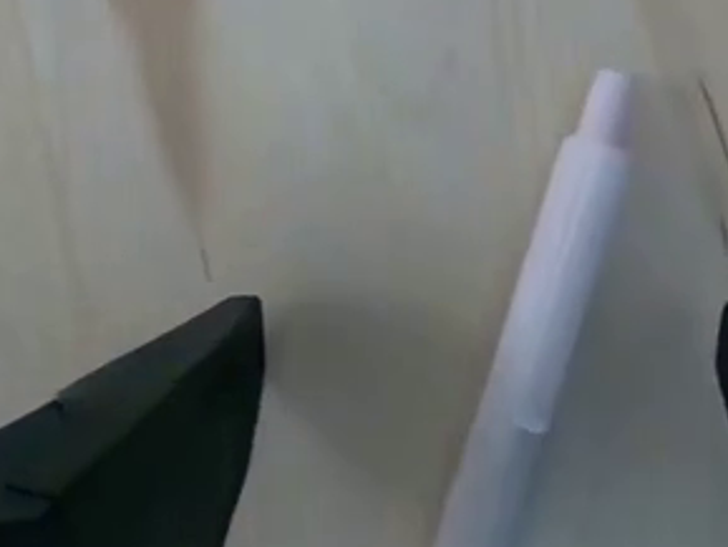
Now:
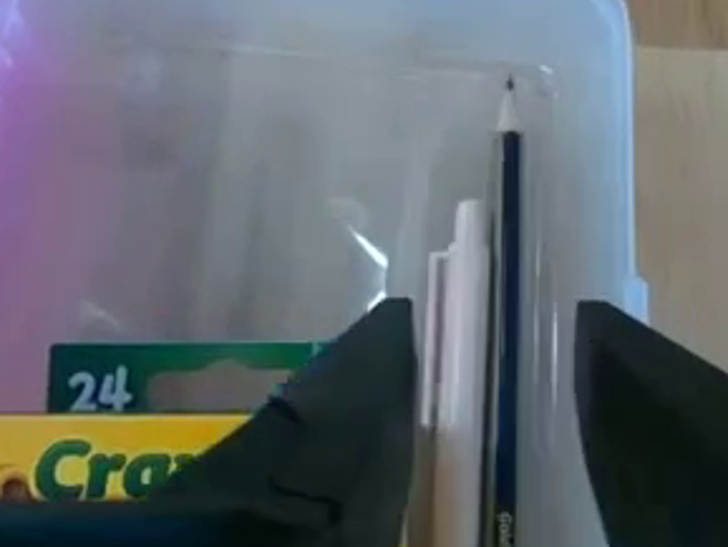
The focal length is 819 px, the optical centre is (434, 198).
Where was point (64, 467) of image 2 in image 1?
out of view
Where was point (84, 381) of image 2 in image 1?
out of view
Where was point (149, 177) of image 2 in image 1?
out of view
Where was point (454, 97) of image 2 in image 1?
out of view
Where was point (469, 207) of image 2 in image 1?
out of view
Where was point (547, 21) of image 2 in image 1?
out of view
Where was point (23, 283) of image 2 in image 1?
out of view
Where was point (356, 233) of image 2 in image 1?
out of view
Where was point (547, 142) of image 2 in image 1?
out of view
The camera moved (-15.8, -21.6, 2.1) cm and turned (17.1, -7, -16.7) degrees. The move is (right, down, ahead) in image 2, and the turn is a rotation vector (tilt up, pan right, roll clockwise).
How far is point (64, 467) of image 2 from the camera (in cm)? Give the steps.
Match in image 1: out of view, so can't triangulate
Depth by eye ≈ 13.1 cm
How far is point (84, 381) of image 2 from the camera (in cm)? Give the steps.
Match in image 1: out of view, so can't triangulate
Depth by eye ≈ 16.1 cm
